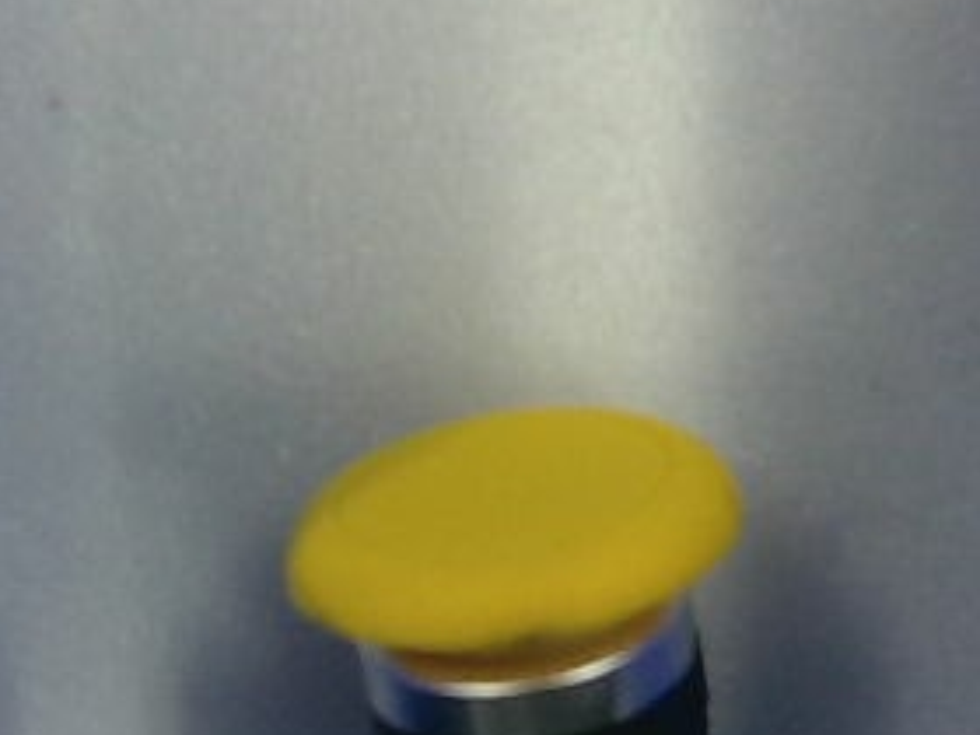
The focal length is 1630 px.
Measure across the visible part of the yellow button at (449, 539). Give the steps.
Real span ≈ 4.3 cm
Edge pixels: (289, 566), (738, 491)
Apparent span = √((738 − 289)² + (566 − 491)²) = 455 px
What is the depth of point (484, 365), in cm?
15.8
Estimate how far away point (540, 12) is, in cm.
15.0
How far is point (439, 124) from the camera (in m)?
0.15
